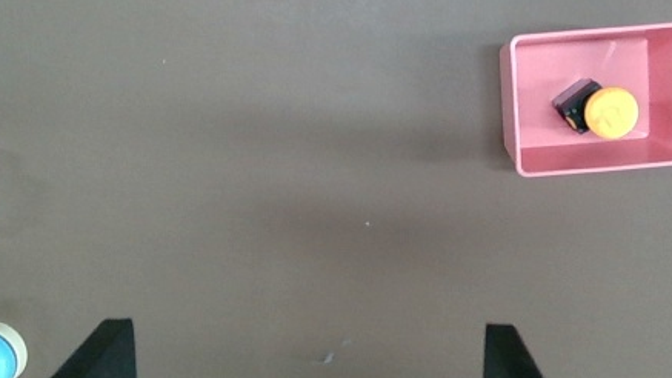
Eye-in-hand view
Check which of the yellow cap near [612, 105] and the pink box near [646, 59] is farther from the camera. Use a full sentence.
From the camera's viewpoint, the farther of the yellow cap near [612, 105] and the pink box near [646, 59] is the pink box.
